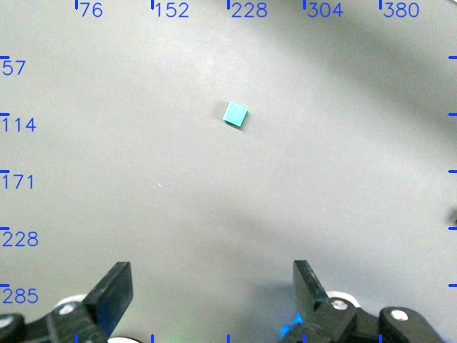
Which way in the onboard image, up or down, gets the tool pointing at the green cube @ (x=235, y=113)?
up
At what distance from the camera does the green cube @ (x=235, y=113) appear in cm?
53.0 centimetres
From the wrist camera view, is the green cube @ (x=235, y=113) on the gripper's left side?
no
